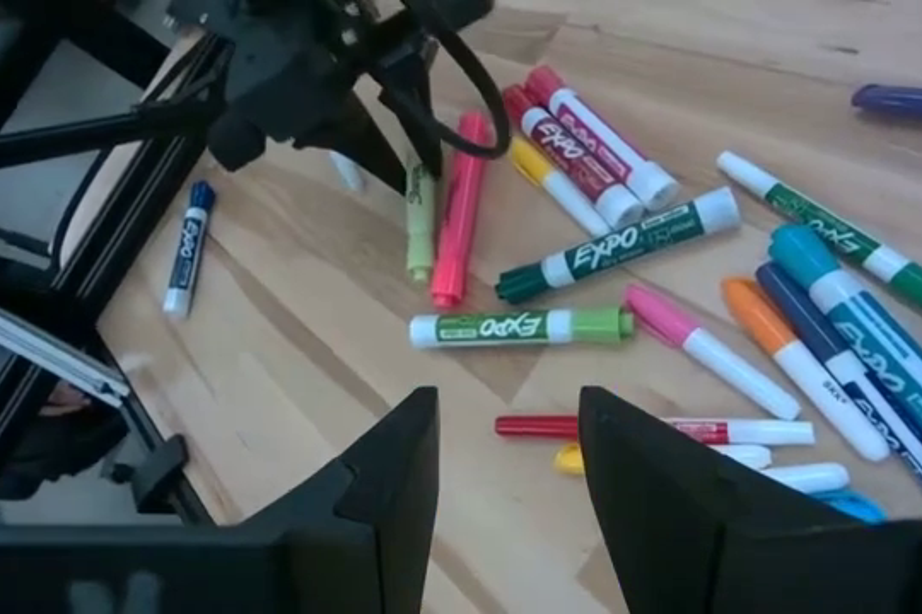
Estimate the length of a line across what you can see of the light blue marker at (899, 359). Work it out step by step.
True size ≈ 1.7 cm
Opposite edges: (878, 379), (916, 345)
Size in the image = √((916 - 878)² + (379 - 345)²) = 51 px
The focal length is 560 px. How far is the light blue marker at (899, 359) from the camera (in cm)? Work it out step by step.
Depth = focal length · true size / size in the image = 560 · 1.7 / 51 = 18.7 cm
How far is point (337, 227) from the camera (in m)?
0.396
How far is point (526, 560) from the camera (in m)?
0.260
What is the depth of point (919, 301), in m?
0.209
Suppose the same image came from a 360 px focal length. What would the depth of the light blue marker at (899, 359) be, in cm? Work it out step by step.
Depth = focal length · true size / size in the image = 360 · 1.7 / 51 = 12.0 cm
